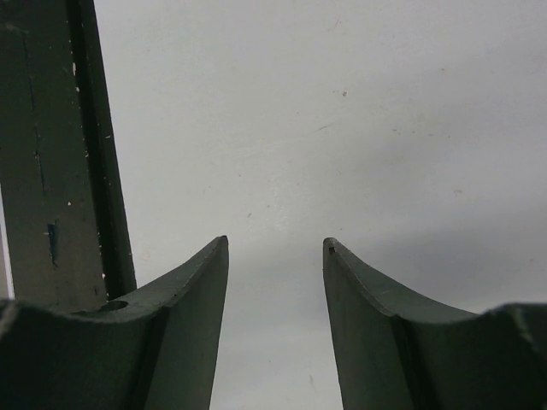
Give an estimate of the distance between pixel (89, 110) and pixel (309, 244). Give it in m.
0.291 meters
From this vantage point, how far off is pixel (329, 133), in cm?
31.7 centimeters
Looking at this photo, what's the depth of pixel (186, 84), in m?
0.352 meters
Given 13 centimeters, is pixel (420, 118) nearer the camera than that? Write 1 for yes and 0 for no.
0
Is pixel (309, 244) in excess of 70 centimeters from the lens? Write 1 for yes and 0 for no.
0
